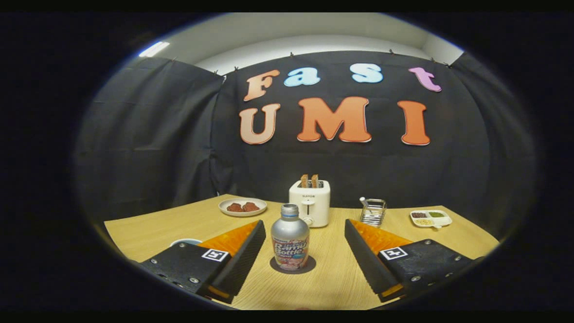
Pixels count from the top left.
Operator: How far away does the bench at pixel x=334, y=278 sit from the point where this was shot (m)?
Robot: 0.225
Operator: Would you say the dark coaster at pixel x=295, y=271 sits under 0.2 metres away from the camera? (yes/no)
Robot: No.
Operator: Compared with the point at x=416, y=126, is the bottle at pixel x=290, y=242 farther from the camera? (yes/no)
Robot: No.
